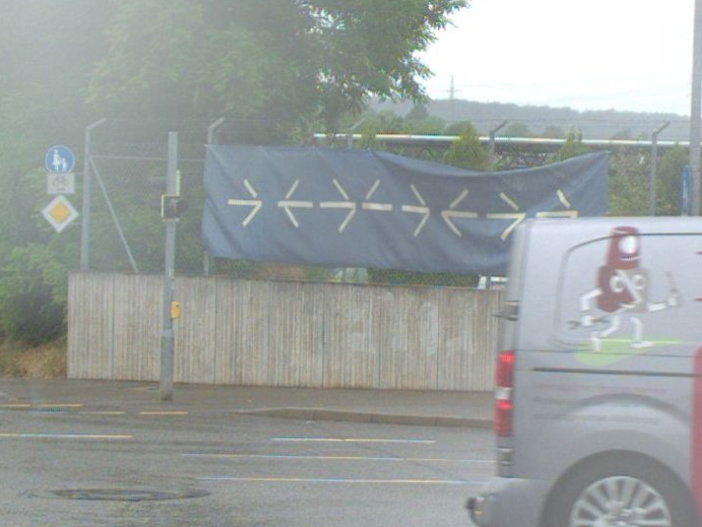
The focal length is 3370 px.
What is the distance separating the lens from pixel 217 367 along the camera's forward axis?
149 feet

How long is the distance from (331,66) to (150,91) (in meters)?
3.14

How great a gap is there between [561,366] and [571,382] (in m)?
0.09

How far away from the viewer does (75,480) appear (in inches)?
997

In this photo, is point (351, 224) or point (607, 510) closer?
point (607, 510)

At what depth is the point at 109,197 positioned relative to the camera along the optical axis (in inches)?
1871

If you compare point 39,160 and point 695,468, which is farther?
point 39,160

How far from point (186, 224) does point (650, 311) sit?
32.8 m

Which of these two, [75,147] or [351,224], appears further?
[75,147]

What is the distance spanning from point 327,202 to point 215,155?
16.3 ft

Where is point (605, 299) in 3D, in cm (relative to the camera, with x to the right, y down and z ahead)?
(122, 18, 1619)

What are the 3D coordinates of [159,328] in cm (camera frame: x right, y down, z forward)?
(-263, 89, 4629)

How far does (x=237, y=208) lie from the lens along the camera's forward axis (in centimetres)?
4530

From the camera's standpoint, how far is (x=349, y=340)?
143 ft

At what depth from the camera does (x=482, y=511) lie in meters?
16.2

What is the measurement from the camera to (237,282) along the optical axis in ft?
148

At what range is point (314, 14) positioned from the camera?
49.1 metres

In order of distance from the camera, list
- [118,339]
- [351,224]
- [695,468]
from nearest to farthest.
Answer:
[695,468] < [351,224] < [118,339]

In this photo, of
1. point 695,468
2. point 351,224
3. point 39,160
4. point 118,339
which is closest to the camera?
point 695,468

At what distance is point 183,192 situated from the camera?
50539 mm

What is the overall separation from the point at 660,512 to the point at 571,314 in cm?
103

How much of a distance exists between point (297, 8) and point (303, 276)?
7.27 m

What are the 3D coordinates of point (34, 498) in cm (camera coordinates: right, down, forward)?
(-215, 159, 2293)
